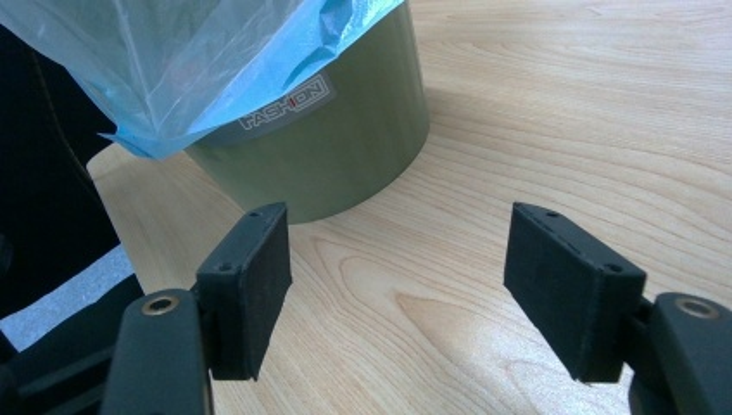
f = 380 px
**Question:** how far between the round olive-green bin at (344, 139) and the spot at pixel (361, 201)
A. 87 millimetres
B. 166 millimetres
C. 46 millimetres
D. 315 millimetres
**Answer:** C.

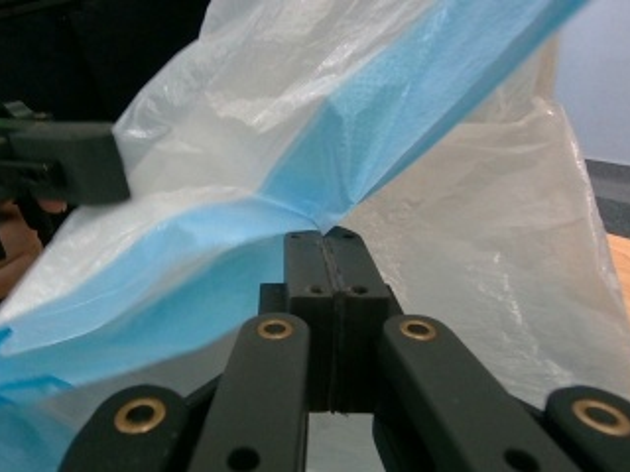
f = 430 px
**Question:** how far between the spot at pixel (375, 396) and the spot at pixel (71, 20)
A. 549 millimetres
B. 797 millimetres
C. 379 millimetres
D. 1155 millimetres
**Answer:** D.

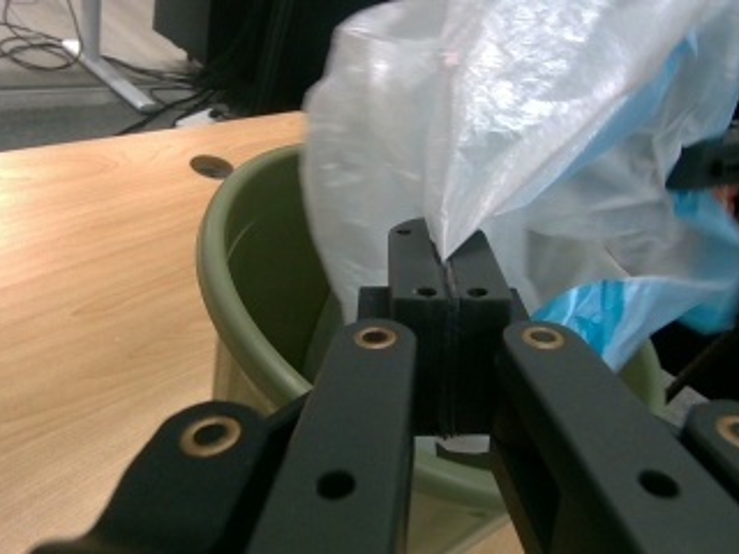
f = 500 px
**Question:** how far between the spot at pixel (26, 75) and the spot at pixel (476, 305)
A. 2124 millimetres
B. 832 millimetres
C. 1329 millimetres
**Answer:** A.

